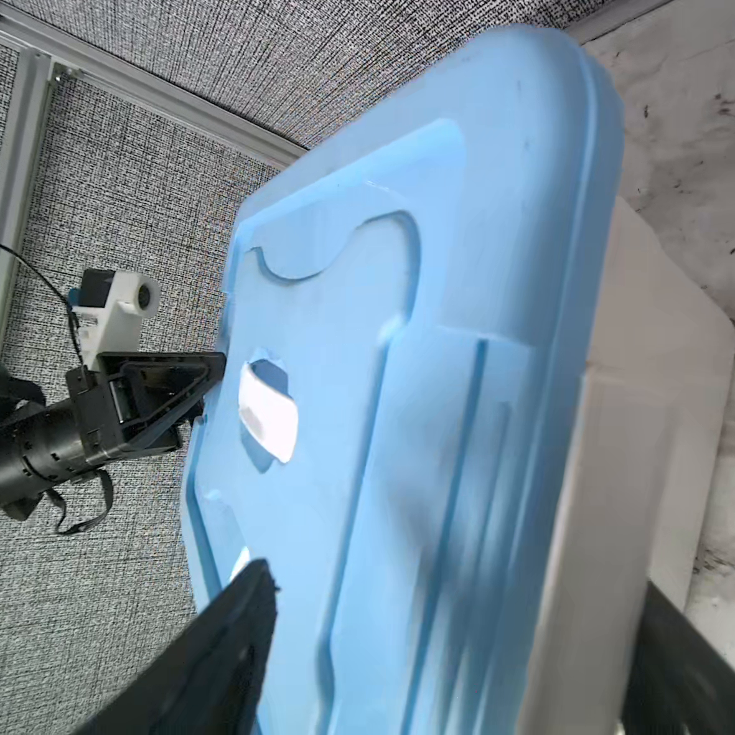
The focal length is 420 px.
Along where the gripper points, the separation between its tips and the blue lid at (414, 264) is 2.1 in.
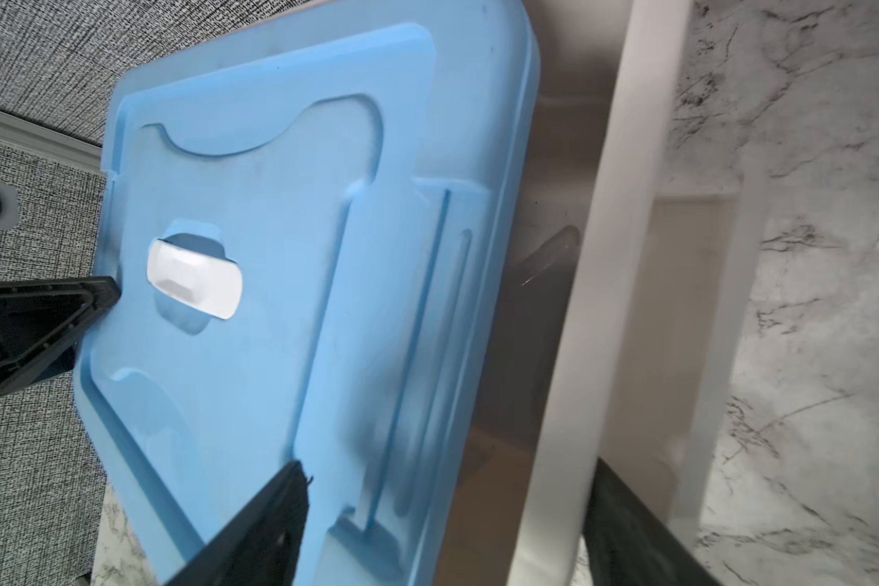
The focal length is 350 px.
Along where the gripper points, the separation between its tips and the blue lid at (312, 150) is 3.1 in.
